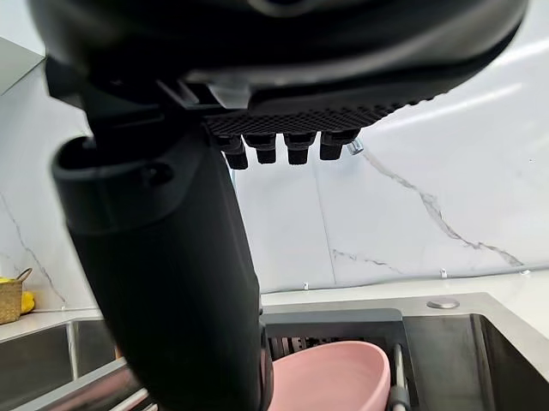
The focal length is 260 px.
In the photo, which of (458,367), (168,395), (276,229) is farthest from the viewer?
(276,229)

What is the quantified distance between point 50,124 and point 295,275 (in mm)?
869

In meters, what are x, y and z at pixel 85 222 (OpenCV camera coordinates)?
(-0.036, 0.003, 0.048)

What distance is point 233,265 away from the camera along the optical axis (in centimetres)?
6.5

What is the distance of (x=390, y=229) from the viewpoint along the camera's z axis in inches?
15.96

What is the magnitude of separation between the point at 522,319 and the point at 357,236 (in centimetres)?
23.0

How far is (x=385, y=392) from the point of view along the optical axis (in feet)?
0.567

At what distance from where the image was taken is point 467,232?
14.46 inches

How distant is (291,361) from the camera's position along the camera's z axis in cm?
24.1

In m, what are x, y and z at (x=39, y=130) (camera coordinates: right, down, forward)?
(-0.745, -0.241, 0.792)

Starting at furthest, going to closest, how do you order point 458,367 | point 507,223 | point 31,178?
point 31,178 > point 507,223 > point 458,367

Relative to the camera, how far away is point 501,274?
351 mm

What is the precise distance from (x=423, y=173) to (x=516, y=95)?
0.515 ft

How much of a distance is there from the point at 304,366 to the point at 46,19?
27.1 centimetres

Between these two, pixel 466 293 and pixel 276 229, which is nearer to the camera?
pixel 466 293

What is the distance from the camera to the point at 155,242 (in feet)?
0.167

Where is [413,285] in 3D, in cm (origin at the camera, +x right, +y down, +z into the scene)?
(19.3, 11.3, 37.5)

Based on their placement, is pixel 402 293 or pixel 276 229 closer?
pixel 402 293

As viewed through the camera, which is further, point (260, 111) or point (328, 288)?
point (328, 288)

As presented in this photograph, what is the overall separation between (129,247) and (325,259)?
41.4cm

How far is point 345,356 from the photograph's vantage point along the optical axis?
0.735ft

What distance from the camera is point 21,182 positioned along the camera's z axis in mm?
821

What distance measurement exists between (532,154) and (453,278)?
0.198m
